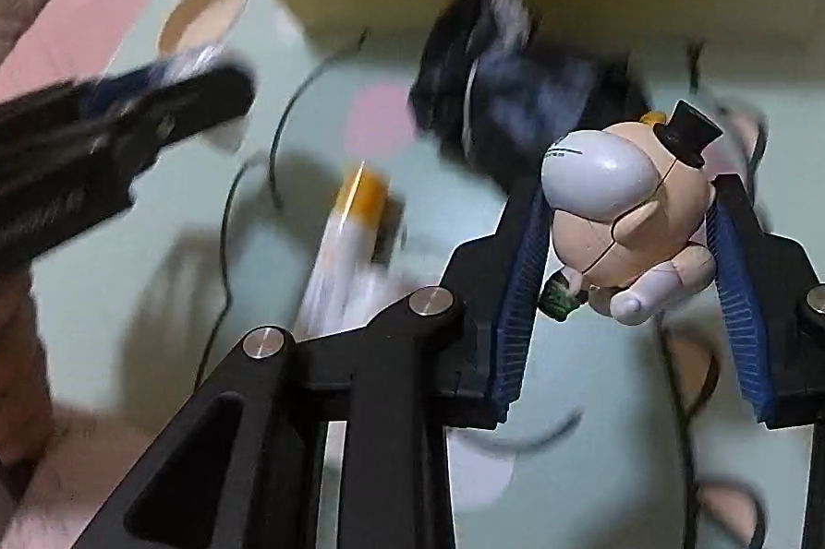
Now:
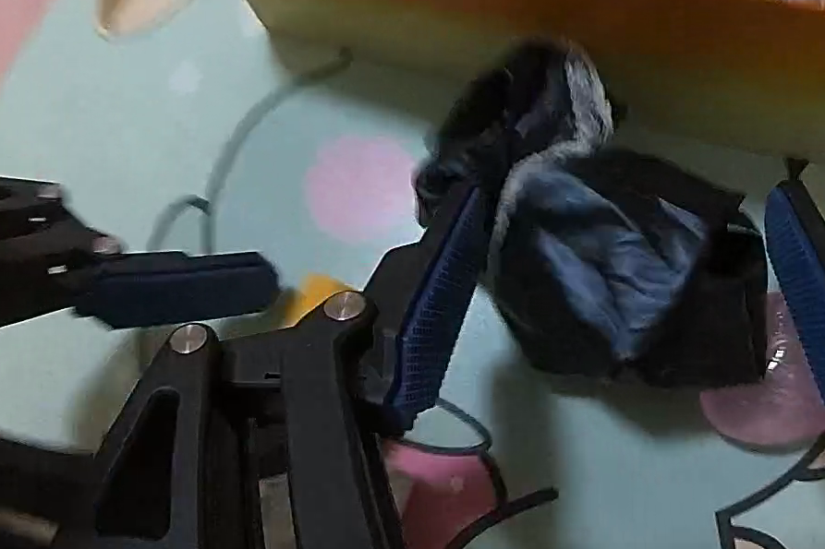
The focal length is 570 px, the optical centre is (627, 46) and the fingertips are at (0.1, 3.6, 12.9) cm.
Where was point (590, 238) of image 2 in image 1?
[522, 93]
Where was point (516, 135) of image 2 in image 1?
[467, 45]
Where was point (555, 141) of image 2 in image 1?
[492, 42]
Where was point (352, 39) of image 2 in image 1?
[370, 20]
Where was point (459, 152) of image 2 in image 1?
[434, 70]
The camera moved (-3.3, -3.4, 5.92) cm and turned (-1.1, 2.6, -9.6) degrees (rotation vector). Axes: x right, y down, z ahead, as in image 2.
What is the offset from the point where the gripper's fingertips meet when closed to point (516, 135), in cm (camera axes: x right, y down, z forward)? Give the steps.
In image 1: (467, 45)
Lens distortion: small
Without the rotation = (467, 45) rotated by (1.1, -2.6, 9.6) degrees = (442, 5)
Shift in y = 5 - 135 = -130 px
Pixels from centre = 5 - 46 = -41 px
Depth = (focal length * move down - pixels from centre * move ahead) / shift = (570 * (-3.4) - (-41) * 5.92) / (-130) = (-1938 - (-242.72)) / (-130) = -1695.28 / (-130) = 13.0 cm
Right of the camera = (x - centre x) * depth / focal length = (516 - 627) * 13.0 / 570 = -2.5 cm
Down from the camera = (y - centre y) * depth / focal length = (135 - 46) * 13.0 / 570 = 2.0 cm
From the fingertips = (right, down, depth) - fingertips = (-2.5, 2.0, 13.0) - (0.1, 3.6, 12.9) = (-2.6, -1.6, 0.1) cm
Between the fingers? maybe
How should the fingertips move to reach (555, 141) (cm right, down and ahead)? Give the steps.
In image 1: (492, 42)
Lens distortion: small
Without the rotation = (492, 42) rotated by (1.1, -2.6, 9.6) degrees = (468, 6)
Shift in y = 6 - 141 = -135 px
Pixels from centre = 6 - 46 = -40 px
Depth = (focal length * move down - pixels from centre * move ahead) / shift = (570 * (-3.4) - (-40) * 5.92) / (-135) = (-1938 - (-236.8)) / (-135) = -1701.2 / (-135) = 12.6 cm
Right of the camera = (x - centre x) * depth / focal length = (555 - 627) * 12.6 / 570 = -1.6 cm
Down from the camera = (y - centre y) * depth / focal length = (141 - 46) * 12.6 / 570 = 2.1 cm
From the fingertips = (right, down, depth) - fingertips = (-1.6, 2.1, 12.6) - (0.1, 3.6, 12.9) = (-1.7, -1.5, -0.3) cm
Between the fingers? maybe
